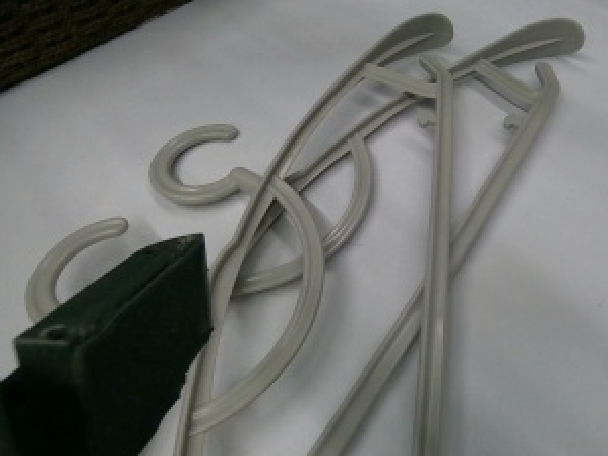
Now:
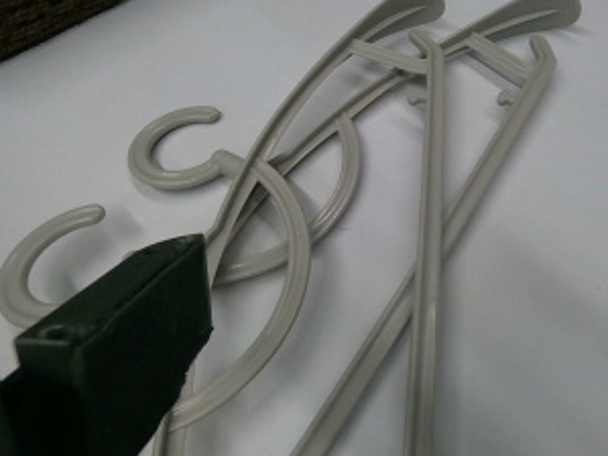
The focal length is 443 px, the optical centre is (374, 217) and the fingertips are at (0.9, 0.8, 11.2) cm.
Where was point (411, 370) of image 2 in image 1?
[420, 382]
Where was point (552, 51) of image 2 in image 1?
[556, 78]
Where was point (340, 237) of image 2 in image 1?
[352, 253]
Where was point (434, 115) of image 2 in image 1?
[443, 136]
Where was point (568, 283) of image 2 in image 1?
[571, 301]
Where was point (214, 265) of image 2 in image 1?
[232, 277]
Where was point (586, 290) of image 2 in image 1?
[588, 307]
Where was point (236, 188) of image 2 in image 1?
[254, 204]
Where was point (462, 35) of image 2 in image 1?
[470, 61]
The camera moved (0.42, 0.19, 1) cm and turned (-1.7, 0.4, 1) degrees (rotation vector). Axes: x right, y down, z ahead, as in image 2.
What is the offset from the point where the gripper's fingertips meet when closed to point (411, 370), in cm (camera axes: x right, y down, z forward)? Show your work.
Same point in image 1: (420, 382)
Lens distortion: small
Without the rotation = (420, 382) rotated by (1.7, -0.4, -1) degrees = (419, 366)
Shift in x = 419 − 411 = 8 px, too small to triangulate
Estimated depth ≈ 17.7 cm
Right of the camera = (x − centre x) × depth ÷ focal length = (411 − 374) × 17.7 ÷ 443 = 1.5 cm
Down from the camera = (y − centre y) × depth ÷ focal length = (370 − 217) × 17.7 ÷ 443 = 6.1 cm
From the fingertips = (right, down, depth) − fingertips = (1.5, 6.1, 17.7) − (0.9, 0.8, 11.2) = (0.6, 5.3, 6.5) cm
Between the fingers? no
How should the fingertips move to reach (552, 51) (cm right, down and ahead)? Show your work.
Same point in image 1: (556, 78)
Lens distortion: small, but the point shifts too little to triangulate reliably
Estimated depth ≈ 26.8 cm
Right of the camera = (x − centre x) × depth ÷ focal length = (552 − 374) × 26.8 ÷ 443 = 10.8 cm
Down from the camera = (y − centre y) × depth ÷ focal length = (51 − 217) × 26.8 ÷ 443 = -10.0 cm
From the fingertips = (right, down, depth) − fingertips = (10.8, -10.0, 26.8) − (0.9, 0.8, 11.2) = (9.9, -10.8, 15.6) cm
Between the fingers? no
